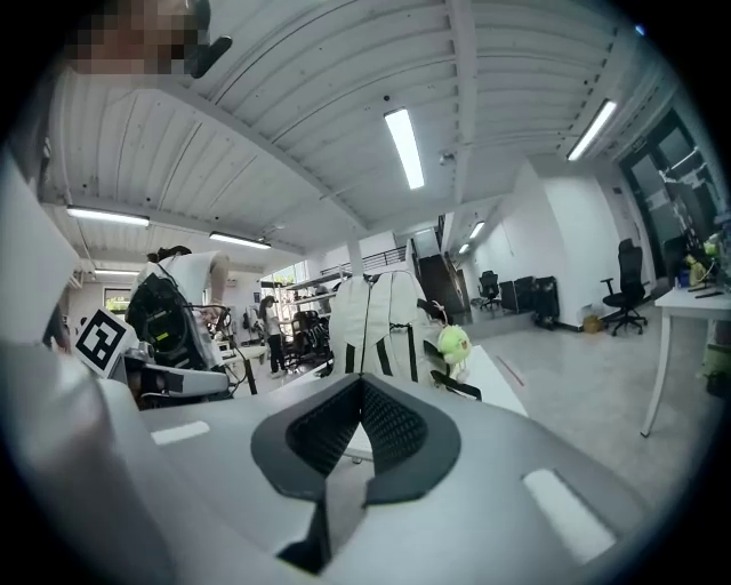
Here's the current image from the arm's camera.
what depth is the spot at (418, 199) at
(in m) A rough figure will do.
3.09 m.
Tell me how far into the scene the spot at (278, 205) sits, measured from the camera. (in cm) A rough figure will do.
240 cm.
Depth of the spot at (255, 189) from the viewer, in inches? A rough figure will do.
76 in.
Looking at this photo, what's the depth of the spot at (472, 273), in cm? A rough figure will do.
444 cm.
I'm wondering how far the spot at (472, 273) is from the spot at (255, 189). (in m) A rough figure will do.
5.32 m.
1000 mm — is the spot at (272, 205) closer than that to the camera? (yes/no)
No.
